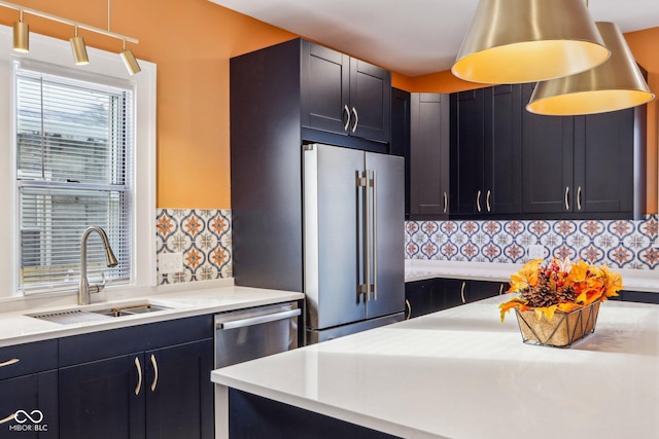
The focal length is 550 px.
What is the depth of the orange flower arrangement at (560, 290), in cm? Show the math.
Edges: (508, 290), (622, 284)
Real size ≈ 36.0 cm
Apparent size = √((622 − 508)² + (290 − 284)²) = 114 px
Depth = focal length × real size ÷ apparent size = 550 × 36.0 ÷ 114 = 173.7 cm
